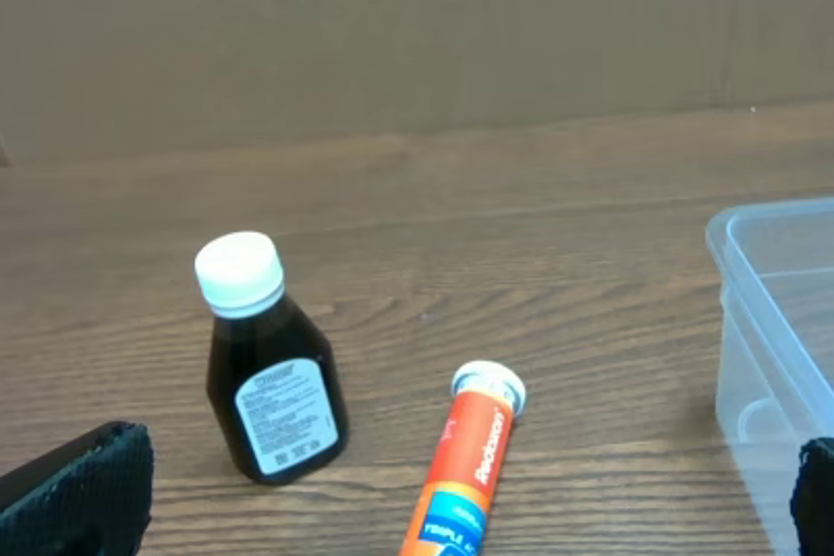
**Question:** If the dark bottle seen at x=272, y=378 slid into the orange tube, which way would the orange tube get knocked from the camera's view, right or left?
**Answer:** right

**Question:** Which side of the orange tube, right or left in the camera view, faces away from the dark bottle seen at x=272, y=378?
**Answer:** right

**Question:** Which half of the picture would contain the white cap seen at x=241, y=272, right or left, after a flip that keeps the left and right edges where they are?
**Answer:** left

